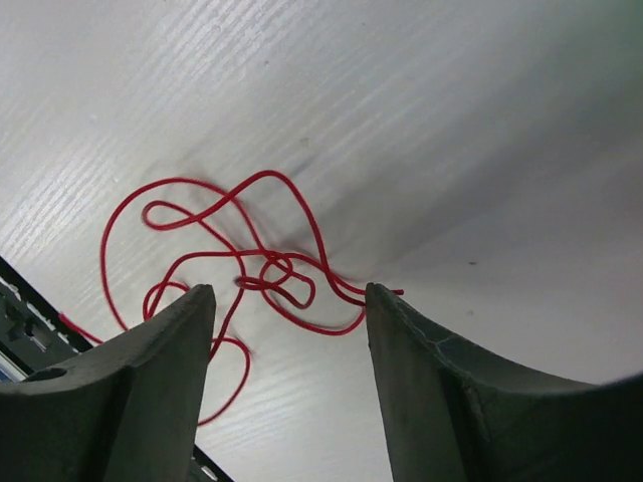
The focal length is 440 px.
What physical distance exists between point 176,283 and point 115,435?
0.118 metres

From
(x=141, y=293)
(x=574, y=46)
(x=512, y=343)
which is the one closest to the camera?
(x=574, y=46)

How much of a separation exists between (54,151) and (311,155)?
102mm

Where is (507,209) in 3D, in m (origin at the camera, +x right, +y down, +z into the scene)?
(0.059, -0.010, 0.142)

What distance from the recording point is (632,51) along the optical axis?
0.118m

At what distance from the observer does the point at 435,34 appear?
12.3cm

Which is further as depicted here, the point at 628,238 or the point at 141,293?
the point at 141,293

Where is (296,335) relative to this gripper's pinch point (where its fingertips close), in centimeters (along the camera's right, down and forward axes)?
(0.1, 2.2, 3.1)

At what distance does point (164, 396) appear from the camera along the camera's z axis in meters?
0.089

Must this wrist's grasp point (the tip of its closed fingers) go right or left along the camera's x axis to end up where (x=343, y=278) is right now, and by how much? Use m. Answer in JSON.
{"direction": "right", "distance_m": 0.020}

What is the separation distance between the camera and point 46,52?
144mm

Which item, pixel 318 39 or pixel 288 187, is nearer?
pixel 318 39

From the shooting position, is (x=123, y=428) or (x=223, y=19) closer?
(x=123, y=428)

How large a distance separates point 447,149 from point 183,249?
0.345ft

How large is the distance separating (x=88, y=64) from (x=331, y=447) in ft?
0.628

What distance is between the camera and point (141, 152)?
0.154 meters

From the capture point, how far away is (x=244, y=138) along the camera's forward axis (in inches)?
5.73

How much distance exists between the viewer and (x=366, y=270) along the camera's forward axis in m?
0.161

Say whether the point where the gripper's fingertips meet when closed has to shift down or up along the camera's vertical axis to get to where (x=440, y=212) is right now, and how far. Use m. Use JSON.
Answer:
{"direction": "up", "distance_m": 0.027}

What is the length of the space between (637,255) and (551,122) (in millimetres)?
53

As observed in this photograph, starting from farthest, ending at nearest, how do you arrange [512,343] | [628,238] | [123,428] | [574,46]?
[512,343] → [628,238] → [574,46] → [123,428]

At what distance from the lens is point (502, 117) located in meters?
0.130

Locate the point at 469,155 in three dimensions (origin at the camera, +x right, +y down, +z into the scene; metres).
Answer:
(0.045, -0.026, 0.136)

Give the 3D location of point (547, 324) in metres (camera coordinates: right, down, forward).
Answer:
(0.079, 0.030, 0.158)

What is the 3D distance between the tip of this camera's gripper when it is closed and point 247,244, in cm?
2.8

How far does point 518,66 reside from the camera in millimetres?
123

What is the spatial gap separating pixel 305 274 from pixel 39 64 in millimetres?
122
